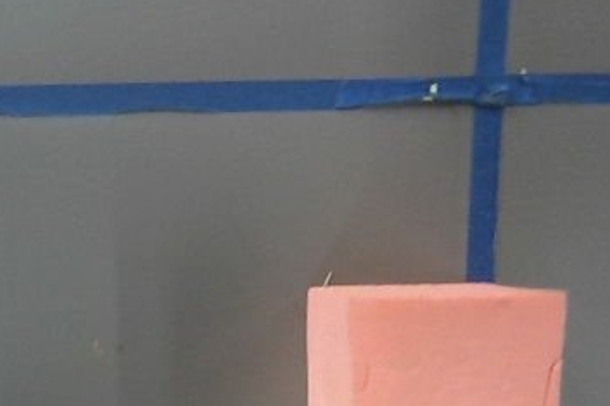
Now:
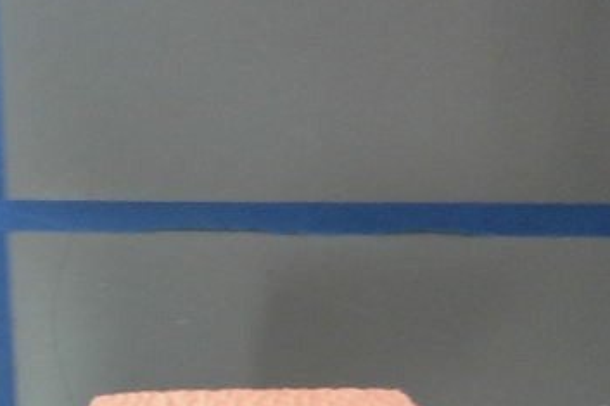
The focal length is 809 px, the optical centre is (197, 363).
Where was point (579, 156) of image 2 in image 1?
[292, 35]
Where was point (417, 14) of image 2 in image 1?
out of view
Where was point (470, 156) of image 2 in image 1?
[194, 37]
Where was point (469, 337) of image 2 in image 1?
[205, 209]
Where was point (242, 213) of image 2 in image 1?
out of view
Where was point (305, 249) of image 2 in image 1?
[47, 131]
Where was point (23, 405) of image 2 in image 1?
out of view
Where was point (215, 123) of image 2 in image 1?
out of view
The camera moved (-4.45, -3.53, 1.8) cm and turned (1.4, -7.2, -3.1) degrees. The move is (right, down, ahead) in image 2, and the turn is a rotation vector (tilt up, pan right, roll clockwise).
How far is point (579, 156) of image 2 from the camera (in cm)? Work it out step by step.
In image 1: (292, 35)
Lens distortion: small
Without the rotation = (292, 35) rotated by (-1.4, 7.2, 3.1) degrees = (413, 59)
Parallax in x = 413 − 579 = -166 px
Pixels from centre = 413 − 197 = 216 px
Depth = (focal length × move right − pixels from centre × move ahead) / parallax = (809 × (-4.45) − 216 × 1.8) / (-166) = (-3600.05 − 388.8) / (-166) = -3988.85 / (-166) = 24.0 cm
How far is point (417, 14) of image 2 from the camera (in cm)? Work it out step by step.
In image 1: out of view, so can't triangulate
Depth ≈ 23.9 cm
